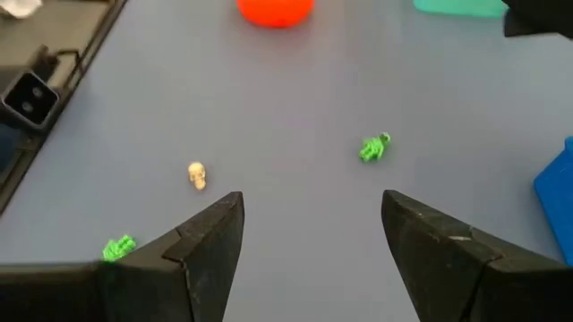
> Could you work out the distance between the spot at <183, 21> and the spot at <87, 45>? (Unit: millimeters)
121 mm
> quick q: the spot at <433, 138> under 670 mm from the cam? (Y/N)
Y
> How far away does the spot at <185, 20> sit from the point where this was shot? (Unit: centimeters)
37.7 cm
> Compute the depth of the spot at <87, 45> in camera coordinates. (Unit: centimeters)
35.3 cm
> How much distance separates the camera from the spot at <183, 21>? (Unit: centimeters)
37.6 cm
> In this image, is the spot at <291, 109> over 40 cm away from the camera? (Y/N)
N
